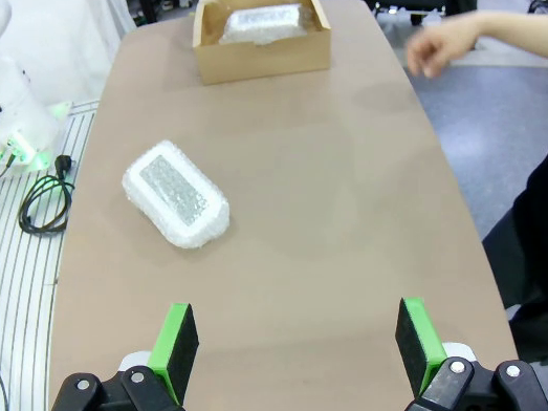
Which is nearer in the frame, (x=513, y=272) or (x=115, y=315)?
(x=115, y=315)

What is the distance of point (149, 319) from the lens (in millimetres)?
452

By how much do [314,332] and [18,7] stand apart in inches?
76.99

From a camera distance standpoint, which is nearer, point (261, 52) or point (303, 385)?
point (303, 385)

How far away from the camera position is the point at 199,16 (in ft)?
2.223

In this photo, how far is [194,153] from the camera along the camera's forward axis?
0.594 metres

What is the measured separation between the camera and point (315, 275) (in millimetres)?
465

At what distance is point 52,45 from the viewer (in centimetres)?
163.2

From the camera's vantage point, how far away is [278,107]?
634 millimetres

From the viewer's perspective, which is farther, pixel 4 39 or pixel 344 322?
pixel 4 39

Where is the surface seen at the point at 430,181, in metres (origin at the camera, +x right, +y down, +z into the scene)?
(0.226, -0.034, 0.524)

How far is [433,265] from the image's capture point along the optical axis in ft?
1.491

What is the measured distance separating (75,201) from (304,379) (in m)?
0.441

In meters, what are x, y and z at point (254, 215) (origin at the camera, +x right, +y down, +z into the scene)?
(-0.027, 0.014, 0.521)

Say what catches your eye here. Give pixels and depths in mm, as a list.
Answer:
- tan cardboard box [260,57]: 645 mm

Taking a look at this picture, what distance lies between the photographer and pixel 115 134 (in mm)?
639

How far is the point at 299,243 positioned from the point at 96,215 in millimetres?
312

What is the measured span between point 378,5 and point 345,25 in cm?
137.7
